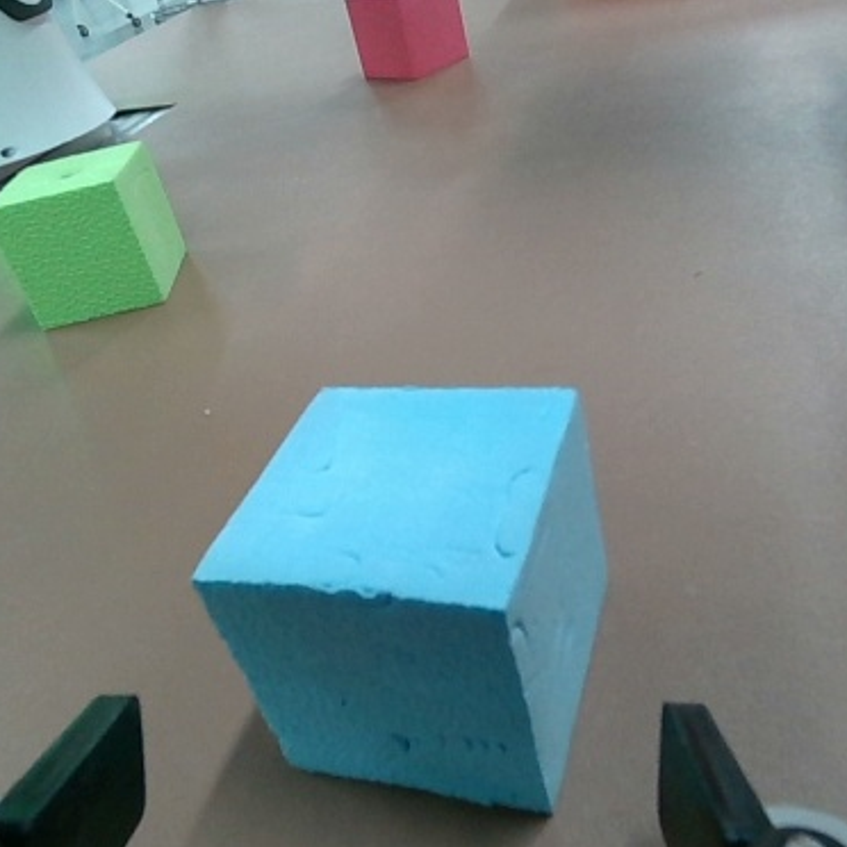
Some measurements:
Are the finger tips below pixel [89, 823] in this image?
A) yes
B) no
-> B)
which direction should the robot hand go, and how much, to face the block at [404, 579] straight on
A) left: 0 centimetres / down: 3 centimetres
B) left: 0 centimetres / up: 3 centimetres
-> B)
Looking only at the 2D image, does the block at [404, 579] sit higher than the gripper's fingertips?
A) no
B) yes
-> B)
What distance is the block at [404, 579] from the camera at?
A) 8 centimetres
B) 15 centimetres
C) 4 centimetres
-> B)
